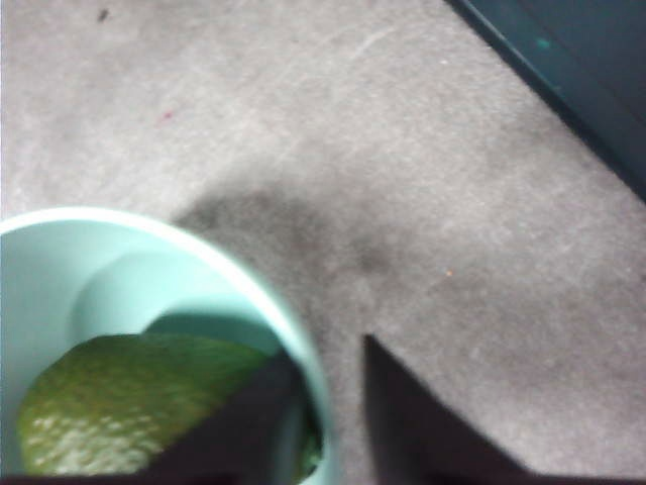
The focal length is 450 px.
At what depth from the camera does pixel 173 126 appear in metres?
0.160

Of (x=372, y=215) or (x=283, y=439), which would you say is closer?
(x=283, y=439)

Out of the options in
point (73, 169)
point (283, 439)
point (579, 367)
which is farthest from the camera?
point (73, 169)

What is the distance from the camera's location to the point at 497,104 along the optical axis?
14.0 centimetres

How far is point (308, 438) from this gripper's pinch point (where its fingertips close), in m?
0.024

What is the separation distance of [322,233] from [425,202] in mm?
35

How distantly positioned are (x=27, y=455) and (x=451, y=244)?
13.2cm

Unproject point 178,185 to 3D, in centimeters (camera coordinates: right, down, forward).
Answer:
(-5.4, -2.0, 16.1)

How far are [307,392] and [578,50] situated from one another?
0.122 m

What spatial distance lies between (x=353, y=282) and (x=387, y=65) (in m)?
0.071

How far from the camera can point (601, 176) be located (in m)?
0.136

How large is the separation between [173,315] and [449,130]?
0.112m

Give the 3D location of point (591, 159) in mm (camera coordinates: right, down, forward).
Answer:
(77, -24, 136)

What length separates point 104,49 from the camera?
0.163m

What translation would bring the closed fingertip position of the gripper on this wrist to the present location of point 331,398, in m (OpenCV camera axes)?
(-0.001, 0.024, 0.032)

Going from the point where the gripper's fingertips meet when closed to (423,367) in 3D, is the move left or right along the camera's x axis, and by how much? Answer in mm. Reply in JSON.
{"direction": "right", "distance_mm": 29}

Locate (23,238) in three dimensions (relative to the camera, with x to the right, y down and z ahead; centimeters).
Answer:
(-7.7, -0.1, 11.5)

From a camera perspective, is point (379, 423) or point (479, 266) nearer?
point (379, 423)

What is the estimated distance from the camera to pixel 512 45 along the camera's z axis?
0.441 feet

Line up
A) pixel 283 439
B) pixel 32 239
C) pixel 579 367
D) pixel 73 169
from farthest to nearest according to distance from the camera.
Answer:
pixel 73 169 > pixel 579 367 > pixel 32 239 > pixel 283 439

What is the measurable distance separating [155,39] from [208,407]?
0.124 m

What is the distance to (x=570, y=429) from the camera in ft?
0.463

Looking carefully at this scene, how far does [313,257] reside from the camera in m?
0.153

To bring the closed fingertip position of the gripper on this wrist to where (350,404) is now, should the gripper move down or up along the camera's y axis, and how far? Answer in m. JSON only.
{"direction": "down", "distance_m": 0.026}

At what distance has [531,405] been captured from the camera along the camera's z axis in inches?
5.63

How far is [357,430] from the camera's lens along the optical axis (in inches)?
6.07

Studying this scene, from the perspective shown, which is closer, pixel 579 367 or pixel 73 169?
pixel 579 367
